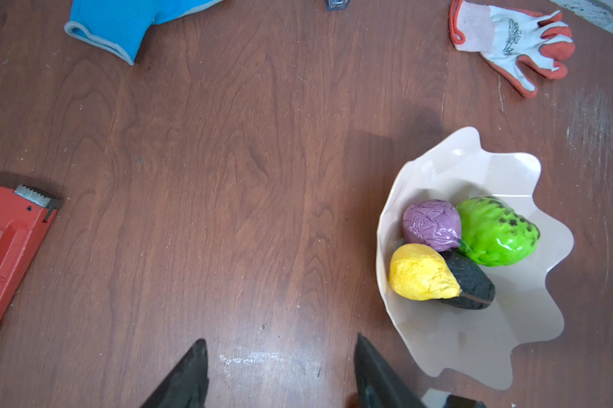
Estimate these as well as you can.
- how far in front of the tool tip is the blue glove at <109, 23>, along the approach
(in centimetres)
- Projected onto the approach axis, the distance from the fingertips to the blue glove at <109, 23> comes to 22.4 centimetres.
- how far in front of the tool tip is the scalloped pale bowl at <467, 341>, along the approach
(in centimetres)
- Projected onto the approach axis, the distance from the fingertips to the scalloped pale bowl at <467, 341> comes to 11.0 centimetres.
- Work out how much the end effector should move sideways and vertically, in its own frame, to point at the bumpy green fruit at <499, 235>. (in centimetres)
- In gripper coordinates, pointing the fingers straight at the bumpy green fruit at <499, 235> calls for a shift of 22.2 centimetres right and 4.0 centimetres down.
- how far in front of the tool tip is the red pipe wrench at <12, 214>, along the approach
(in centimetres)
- Projected onto the approach axis, the distance from the fingertips to the red pipe wrench at <12, 214> comes to 11.7 centimetres.
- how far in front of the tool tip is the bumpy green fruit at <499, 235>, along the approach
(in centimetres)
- Projected onto the approach axis, the distance from the fingertips to the bumpy green fruit at <499, 235> comes to 14.1 centimetres.
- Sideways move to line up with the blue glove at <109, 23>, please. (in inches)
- The side-to-side move that centers the gripper on the blue glove at <109, 23> is 6.8 inches left.
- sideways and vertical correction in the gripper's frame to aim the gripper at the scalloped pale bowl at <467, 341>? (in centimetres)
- In the gripper's frame, pointing the fingers straight at the scalloped pale bowl at <467, 341> calls for a shift of 20.6 centimetres right and 15.0 centimetres down.
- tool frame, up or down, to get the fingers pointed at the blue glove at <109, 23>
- To aim directly at the blue glove at <109, 23>, the end effector must shift, in its own frame, up.
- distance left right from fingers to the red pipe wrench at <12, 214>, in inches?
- I need to move sideways to line up with the red pipe wrench at <12, 214>, and the move is 9.2 inches left.
